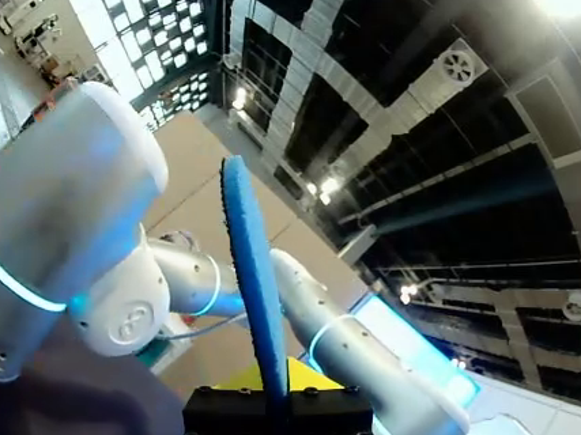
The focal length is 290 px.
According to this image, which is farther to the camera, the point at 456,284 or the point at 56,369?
the point at 456,284

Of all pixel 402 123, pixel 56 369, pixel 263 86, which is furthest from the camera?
pixel 263 86

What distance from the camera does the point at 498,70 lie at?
255.1 centimetres

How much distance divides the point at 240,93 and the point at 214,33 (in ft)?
6.783

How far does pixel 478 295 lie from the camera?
5314mm

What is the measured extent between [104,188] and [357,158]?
19.794ft

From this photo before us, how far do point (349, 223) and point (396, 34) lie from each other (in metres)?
5.379

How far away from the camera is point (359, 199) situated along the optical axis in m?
6.995

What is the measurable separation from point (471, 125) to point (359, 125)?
2321mm

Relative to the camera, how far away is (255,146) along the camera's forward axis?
8.488 m

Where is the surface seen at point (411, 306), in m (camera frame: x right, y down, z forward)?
(3.715, 2.629, 7.920)

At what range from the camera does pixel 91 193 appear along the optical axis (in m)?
0.115

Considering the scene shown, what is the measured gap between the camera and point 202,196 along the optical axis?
2.250 metres

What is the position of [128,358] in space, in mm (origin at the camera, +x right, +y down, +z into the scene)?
(-531, 447, 749)

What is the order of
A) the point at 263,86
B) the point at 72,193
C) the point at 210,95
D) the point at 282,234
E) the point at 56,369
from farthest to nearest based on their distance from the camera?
1. the point at 210,95
2. the point at 263,86
3. the point at 282,234
4. the point at 56,369
5. the point at 72,193

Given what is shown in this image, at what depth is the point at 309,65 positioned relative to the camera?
498.3 cm

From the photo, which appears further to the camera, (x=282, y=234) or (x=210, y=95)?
(x=210, y=95)

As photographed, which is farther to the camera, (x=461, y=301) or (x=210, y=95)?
(x=210, y=95)

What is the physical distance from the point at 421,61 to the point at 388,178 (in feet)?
8.991

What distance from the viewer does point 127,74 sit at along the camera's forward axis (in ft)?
19.579

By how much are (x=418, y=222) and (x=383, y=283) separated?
350.2 cm

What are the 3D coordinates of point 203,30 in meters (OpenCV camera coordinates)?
(-2.410, -5.469, 6.756)

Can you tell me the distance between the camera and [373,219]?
7053mm
